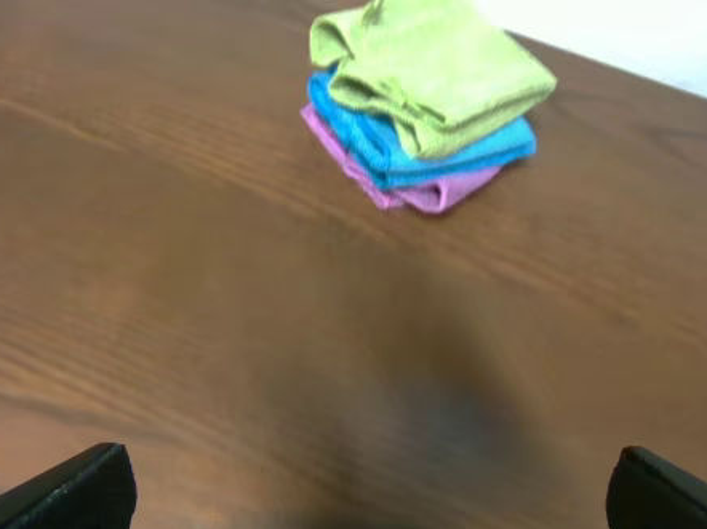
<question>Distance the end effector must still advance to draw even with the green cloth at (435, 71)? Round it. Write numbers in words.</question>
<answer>Twelve inches</answer>
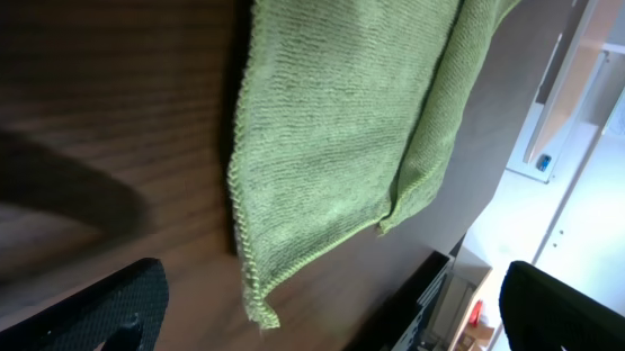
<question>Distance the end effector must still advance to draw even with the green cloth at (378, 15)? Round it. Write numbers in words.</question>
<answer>Four inches</answer>
